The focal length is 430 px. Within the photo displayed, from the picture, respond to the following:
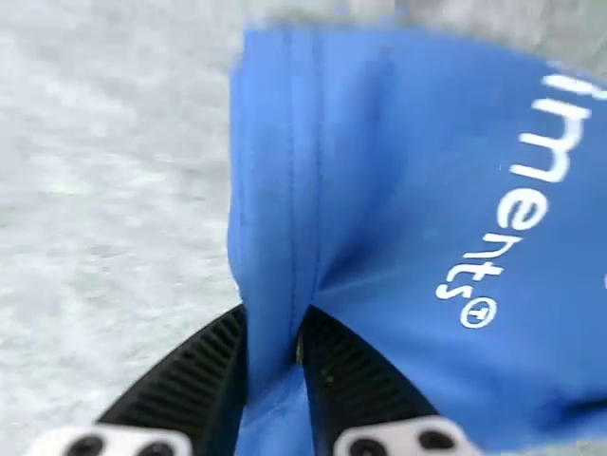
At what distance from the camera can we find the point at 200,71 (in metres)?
0.116

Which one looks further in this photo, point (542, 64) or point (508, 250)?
point (508, 250)

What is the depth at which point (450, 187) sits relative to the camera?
12.7 centimetres

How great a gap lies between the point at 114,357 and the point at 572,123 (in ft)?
0.588

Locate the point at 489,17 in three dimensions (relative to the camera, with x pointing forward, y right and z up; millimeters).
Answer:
(109, 49, 52)

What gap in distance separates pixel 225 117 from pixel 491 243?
9.1 centimetres

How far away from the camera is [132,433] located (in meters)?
0.072

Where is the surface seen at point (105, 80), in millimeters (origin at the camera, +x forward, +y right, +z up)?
(117, -51, 39)

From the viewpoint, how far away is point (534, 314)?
0.503 feet

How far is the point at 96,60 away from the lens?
4.48 inches

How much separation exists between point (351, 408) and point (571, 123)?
98 mm

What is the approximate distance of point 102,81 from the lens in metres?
0.117

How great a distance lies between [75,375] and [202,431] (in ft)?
0.428

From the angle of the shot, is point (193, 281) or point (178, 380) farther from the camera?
point (193, 281)

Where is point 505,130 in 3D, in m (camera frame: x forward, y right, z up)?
(0.120, 0.058, 0.026)

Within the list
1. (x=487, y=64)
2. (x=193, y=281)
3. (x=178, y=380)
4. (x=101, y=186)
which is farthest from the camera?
(x=193, y=281)

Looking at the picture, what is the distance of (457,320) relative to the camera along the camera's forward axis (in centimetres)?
15.2

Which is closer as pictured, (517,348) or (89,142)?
(89,142)

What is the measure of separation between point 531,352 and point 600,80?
0.099m

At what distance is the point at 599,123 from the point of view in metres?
0.119

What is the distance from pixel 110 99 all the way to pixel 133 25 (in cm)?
2.1

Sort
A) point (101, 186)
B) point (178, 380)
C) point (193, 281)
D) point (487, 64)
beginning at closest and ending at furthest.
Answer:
point (178, 380) < point (487, 64) < point (101, 186) < point (193, 281)

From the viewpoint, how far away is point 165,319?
0.540 ft
